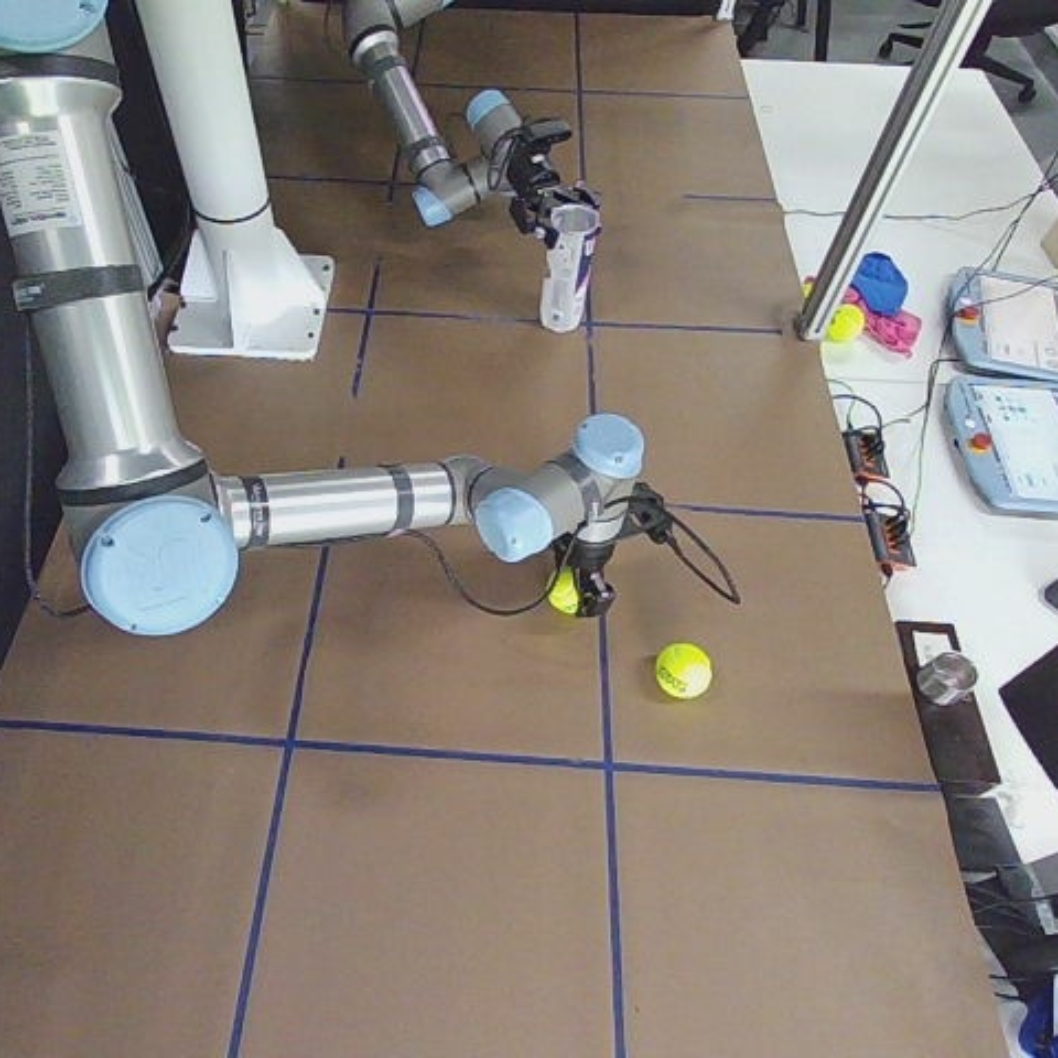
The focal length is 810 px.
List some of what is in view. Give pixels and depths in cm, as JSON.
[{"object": "yellow tennis ball", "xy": [684, 668], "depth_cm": 101.8}, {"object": "blue cloth", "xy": [878, 278], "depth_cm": 168.1}, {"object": "silver metal cup", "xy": [946, 677], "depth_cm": 108.8}, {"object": "yellow ball on desk", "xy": [849, 322], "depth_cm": 154.8}, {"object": "aluminium frame post", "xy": [933, 82], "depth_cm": 105.9}]
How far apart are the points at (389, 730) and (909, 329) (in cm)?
128.8
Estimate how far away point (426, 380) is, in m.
1.392
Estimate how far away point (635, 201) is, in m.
1.694
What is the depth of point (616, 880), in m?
0.935
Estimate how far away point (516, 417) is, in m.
1.342
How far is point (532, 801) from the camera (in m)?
0.982
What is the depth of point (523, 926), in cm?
90.8
